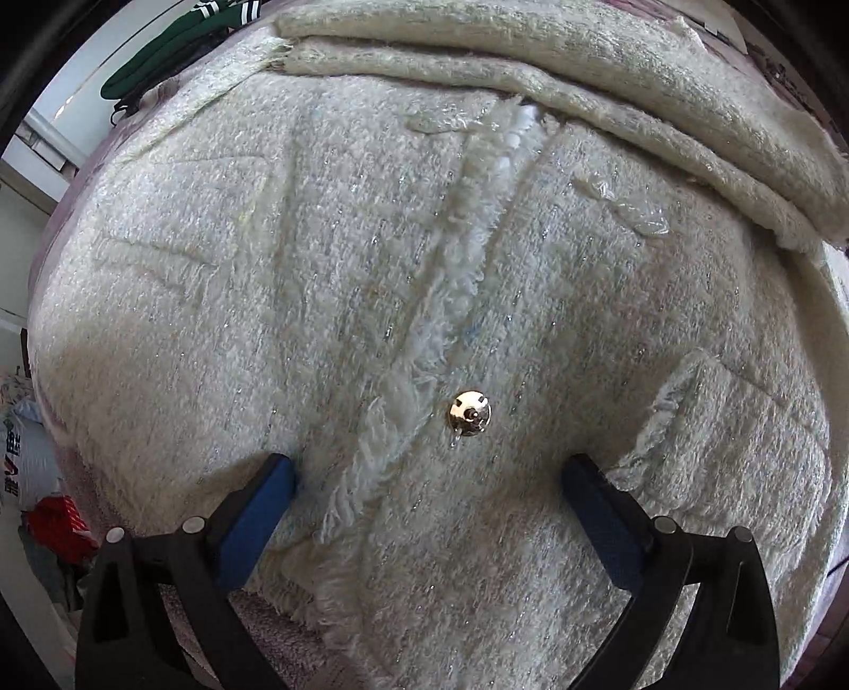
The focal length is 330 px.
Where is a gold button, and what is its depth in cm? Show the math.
Position in the image: (470, 413)
Opposite edges: (469, 391), (469, 436)
Apparent size = 436 - 391 = 45 px
Real size ~ 1.4 cm
Distance from the camera = focal length * real size / apparent size = 330 * 1.4 / 45 = 10.3 cm
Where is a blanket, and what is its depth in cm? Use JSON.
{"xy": [384, 209], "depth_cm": 10.7}
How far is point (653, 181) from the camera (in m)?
0.097
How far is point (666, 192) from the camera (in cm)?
9.6
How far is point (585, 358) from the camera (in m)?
0.097
